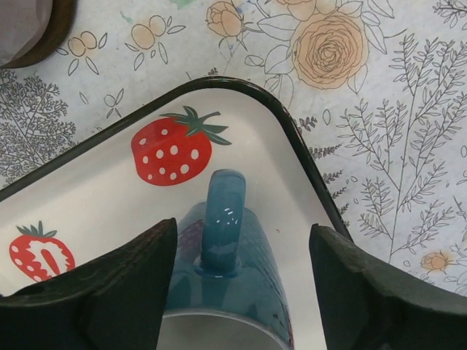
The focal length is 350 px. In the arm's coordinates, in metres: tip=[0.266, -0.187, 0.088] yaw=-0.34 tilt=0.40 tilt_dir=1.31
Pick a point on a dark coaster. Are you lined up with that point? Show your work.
Dark coaster: pixel (59, 30)
Where the gripper would land: (251, 166)
Gap right in the picture ~ -0.099 m
Gap up in the picture ~ 0.078 m
Picture right, in the arm's axes = (cos(yaw), sin(yaw)) = (cos(-0.34), sin(-0.34)) = (0.943, -0.333)
Picture up, in the arm's axes = (-sin(yaw), cos(yaw)) = (0.333, 0.943)
Move = gap right * picture right + gap up * picture up = -0.099 * (0.943, -0.333) + 0.078 * (0.333, 0.943) = (-0.067, 0.107) m
Goal = tip + move = (0.266, -0.187) + (-0.067, 0.107) = (0.199, -0.080) m
Length of the move = sqrt((-0.067)**2 + 0.107**2) = 0.126 m
Lined up (within 0.02 m)? 0.126 >= 0.02, so no
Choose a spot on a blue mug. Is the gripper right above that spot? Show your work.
Blue mug: pixel (230, 297)
Where the gripper would land: (251, 166)
Gap right in the picture ~ -0.005 m
Gap up in the picture ~ -0.013 m
Picture right, in the arm's axes = (cos(yaw), sin(yaw)) = (cos(-0.34), sin(-0.34)) = (0.943, -0.333)
Picture up, in the arm's axes = (-sin(yaw), cos(yaw)) = (0.333, 0.943)
Move = gap right * picture right + gap up * picture up = -0.005 * (0.943, -0.333) + (-0.013) * (0.333, 0.943) = (-0.009, -0.011) m
Goal = tip + move = (0.266, -0.187) + (-0.009, -0.011) = (0.257, -0.198) m
Length of the move = sqrt((-0.009)**2 + (-0.011)**2) = 0.014 m
Lined up (within 0.02 m)? 0.014 < 0.02, so yes
